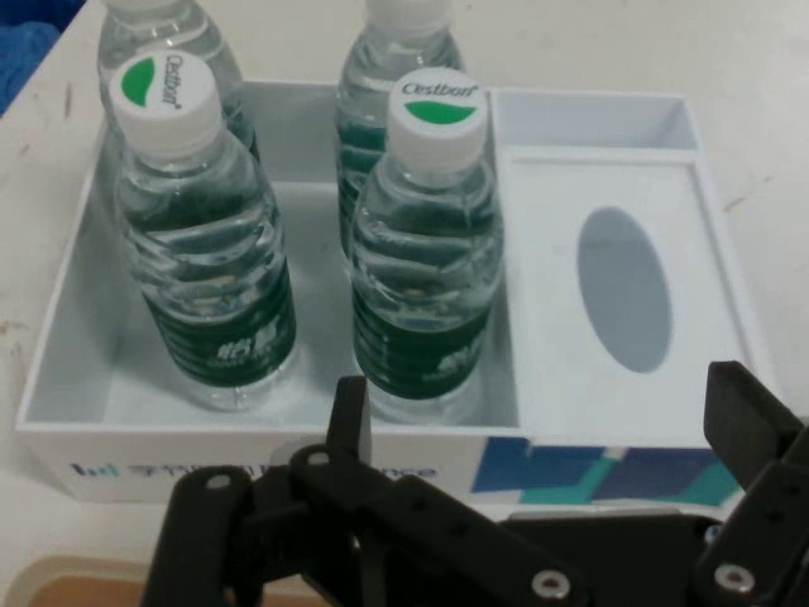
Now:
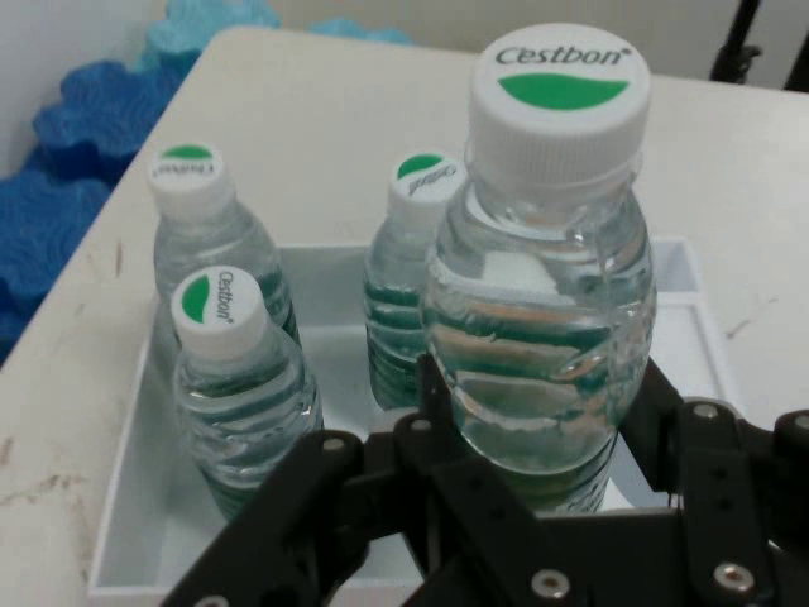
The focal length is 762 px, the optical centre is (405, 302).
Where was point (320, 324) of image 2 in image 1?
[291, 179]
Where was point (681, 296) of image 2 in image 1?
[680, 154]
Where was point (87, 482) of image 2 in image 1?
[27, 328]
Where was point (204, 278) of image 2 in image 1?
[148, 60]
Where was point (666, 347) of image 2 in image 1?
[659, 206]
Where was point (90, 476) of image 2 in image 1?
[31, 323]
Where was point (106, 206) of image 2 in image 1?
[56, 46]
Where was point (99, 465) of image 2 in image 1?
[41, 313]
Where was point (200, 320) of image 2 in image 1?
[142, 104]
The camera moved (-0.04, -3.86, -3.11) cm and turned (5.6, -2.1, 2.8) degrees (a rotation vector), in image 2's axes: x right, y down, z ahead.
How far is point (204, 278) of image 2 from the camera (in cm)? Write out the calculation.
Match in image 1: (148, 60)
Lens distortion: small
Corrected for the turn = (148, 60) rotated by (-5.6, 2.1, -2.8) degrees = (175, 154)
Shift in y = 154 - 278 = -124 px
Pixels from centre = 154 - 302 = -148 px
Depth = (focal length × move down - pixels from centre × move ahead) / shift = (762 × (-3.86) - (-148) × (-3.11)) / (-124) = (-2941.32 - 460.28) / (-124) = -3401.6 / (-124) = 27.4 cm
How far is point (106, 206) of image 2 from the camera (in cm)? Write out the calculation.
Match in image 1: (56, 46)
Lens distortion: small
Corrected for the turn = (56, 46) rotated by (-5.6, 2.1, -2.8) degrees = (88, 146)
Shift in y = 146 - 206 = -60 px
Pixels from centre = 146 - 302 = -156 px
Depth = (focal length × move down - pixels from centre × move ahead) / shift = (762 × (-3.86) - (-156) × (-3.11)) / (-60) = (-2941.32 - 485.16) / (-60) = -3426.48 / (-60) = 57.1 cm
